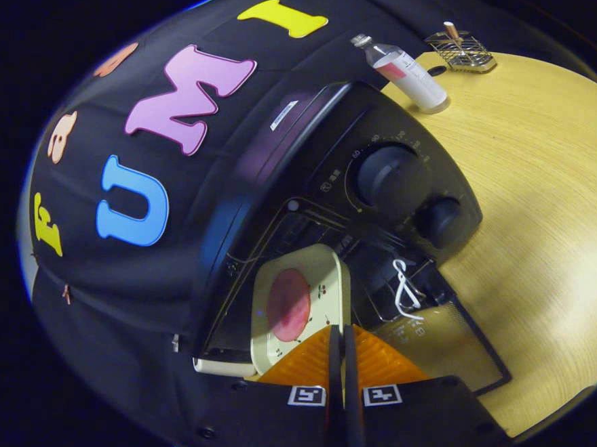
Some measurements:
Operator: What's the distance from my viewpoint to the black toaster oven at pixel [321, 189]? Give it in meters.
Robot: 0.100 meters
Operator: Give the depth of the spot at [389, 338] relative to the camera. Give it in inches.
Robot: 8.4 inches
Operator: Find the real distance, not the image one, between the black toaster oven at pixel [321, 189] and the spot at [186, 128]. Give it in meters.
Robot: 0.636 meters
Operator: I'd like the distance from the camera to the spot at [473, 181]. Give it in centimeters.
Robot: 19.2 centimeters
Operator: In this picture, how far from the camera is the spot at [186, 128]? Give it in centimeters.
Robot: 53.6 centimeters
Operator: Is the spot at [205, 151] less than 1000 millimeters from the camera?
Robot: Yes
